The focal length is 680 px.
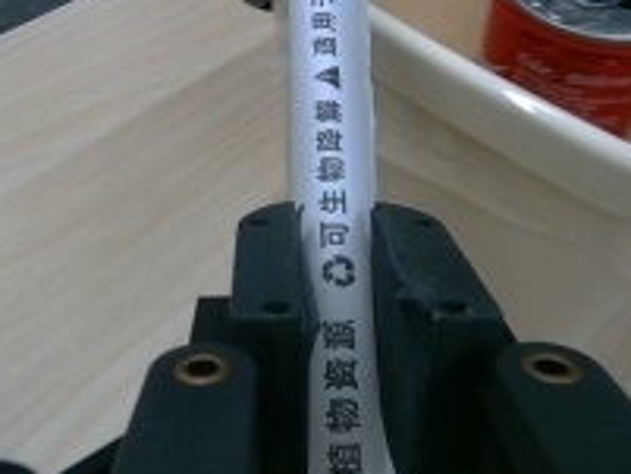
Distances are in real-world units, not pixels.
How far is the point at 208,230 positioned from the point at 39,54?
0.572 feet

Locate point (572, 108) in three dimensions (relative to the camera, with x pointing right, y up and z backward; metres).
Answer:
(0.075, 0.038, -0.201)

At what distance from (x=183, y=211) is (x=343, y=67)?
0.775 feet

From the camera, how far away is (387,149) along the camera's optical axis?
0.714ft

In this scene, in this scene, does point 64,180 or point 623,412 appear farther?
point 64,180

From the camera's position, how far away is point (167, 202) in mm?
337

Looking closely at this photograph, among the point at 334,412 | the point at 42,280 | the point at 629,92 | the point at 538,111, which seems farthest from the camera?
the point at 42,280

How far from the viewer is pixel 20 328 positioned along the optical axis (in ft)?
0.94

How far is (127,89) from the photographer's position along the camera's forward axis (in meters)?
0.39

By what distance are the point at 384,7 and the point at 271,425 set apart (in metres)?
0.24

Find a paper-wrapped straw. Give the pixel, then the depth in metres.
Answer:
(337,202), 0.096 metres

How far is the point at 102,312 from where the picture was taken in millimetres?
295

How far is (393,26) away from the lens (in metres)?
0.19

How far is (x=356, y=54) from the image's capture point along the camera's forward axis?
11.2 cm

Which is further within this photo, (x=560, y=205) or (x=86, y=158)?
(x=86, y=158)

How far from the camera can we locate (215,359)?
0.236 feet

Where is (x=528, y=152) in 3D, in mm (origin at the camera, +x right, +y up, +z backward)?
(55, 22, -178)

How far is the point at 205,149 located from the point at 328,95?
266 millimetres
